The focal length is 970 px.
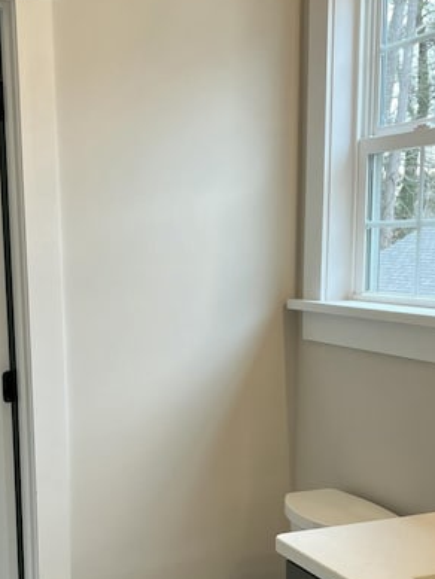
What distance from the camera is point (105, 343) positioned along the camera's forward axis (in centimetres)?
265

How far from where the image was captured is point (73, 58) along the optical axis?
2582 mm

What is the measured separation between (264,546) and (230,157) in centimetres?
117

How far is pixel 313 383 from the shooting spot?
284 centimetres

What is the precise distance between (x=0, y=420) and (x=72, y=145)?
0.77m

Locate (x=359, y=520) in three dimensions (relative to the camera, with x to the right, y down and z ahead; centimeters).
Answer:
(36, 58, 241)

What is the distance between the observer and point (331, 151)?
9.01 feet

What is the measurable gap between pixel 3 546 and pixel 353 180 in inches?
56.0

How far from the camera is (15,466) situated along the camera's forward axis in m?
2.68

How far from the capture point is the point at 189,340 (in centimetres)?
277

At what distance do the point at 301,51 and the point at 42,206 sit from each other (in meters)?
0.89

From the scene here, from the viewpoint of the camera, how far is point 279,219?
2878mm

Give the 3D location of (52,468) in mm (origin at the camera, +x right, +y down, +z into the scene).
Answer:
(-446, 482, 2578)

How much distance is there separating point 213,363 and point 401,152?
772 millimetres

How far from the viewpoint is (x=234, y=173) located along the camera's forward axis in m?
2.81

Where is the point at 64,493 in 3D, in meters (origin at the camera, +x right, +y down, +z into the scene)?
(-0.42, 0.55, 2.59)

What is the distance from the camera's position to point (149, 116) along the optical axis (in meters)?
2.68

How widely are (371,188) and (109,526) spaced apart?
46.7 inches
